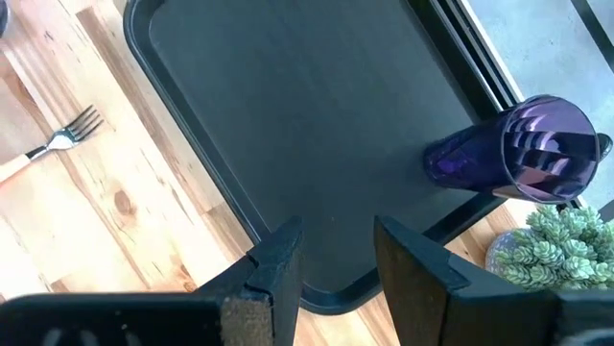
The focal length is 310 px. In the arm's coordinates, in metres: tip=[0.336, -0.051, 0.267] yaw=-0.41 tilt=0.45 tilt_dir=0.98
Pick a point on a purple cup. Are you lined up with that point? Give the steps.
Purple cup: at (514, 153)
Spot straight below the gripper: (303, 206)
Offset right in the image ≈ 0.224 m
Offset up in the image ≈ 0.058 m
Image right, in the arm's axes = (cos(yaw), sin(yaw)) = (cos(-0.41), sin(-0.41)) = (0.917, -0.399)
Image up, in the arm's axes = (-sin(yaw), cos(yaw)) = (0.399, 0.917)
Move = offset right × image right + offset up × image up = 0.224 × (0.917, -0.399) + 0.058 × (0.399, 0.917) = (0.229, -0.036) m
New position = tip + move = (0.336, -0.051) + (0.229, -0.036) = (0.565, -0.087) m
Distance to move = √(0.229² + (-0.036)²) = 0.232 m
Lined up (within 0.02 m)? 0.232 ≥ 0.02, so no
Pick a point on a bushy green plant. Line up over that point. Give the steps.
Bushy green plant: at (547, 251)
Spot straight below the gripper: (303, 206)
Offset right in the image ≈ 0.233 m
Offset up in the image ≈ -0.042 m
Image right, in the arm's axes = (cos(yaw), sin(yaw)) = (cos(-0.41), sin(-0.41)) = (0.917, -0.399)
Image up, in the arm's axes = (-sin(yaw), cos(yaw)) = (0.399, 0.917)
Move = offset right × image right + offset up × image up = 0.233 × (0.917, -0.399) + (-0.042) × (0.399, 0.917) = (0.197, -0.131) m
New position = tip + move = (0.336, -0.051) + (0.197, -0.131) = (0.533, -0.182) m
Distance to move = √(0.197² + (-0.131)²) = 0.237 m
Lined up before moving (within 0.02 m)? 0.237 ≥ 0.02, so no
